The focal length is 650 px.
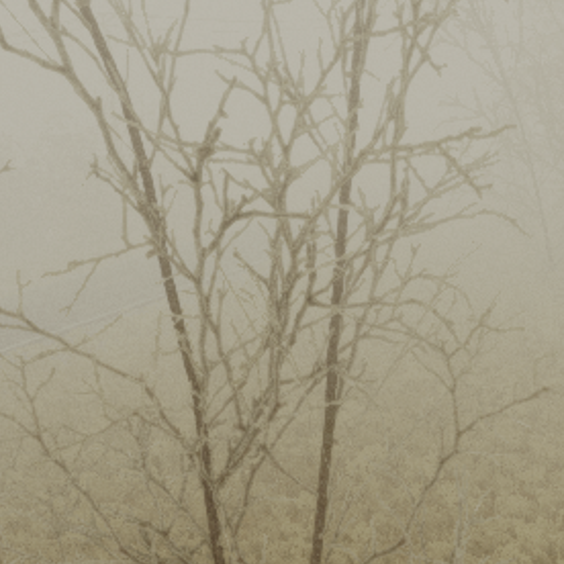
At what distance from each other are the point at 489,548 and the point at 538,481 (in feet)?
7.24

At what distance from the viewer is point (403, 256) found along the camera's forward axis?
87.9 ft

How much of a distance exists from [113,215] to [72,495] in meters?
27.2

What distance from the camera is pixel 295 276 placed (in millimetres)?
4901

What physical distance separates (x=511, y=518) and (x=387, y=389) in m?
5.16

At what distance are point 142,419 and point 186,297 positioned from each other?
20.9 meters

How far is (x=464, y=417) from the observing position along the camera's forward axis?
1386cm

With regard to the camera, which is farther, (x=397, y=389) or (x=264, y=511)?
(x=397, y=389)

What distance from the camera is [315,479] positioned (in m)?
12.1

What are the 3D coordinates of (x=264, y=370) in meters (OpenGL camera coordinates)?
(-0.51, -2.40, -16.86)

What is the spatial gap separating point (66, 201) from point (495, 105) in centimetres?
2294

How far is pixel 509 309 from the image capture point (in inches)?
776

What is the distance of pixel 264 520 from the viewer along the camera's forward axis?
10538 mm

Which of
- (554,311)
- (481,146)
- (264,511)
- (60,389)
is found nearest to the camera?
(264,511)

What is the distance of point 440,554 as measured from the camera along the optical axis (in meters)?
9.78

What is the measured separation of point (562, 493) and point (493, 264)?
47.9 ft

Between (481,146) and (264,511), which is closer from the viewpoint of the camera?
(264,511)

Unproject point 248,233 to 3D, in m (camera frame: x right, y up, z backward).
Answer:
(-1.91, 2.25, -34.62)

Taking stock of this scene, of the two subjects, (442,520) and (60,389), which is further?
(60,389)

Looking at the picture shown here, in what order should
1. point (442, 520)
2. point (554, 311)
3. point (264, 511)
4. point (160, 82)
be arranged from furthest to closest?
point (554, 311) → point (264, 511) → point (442, 520) → point (160, 82)

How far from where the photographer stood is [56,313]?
81.1 feet
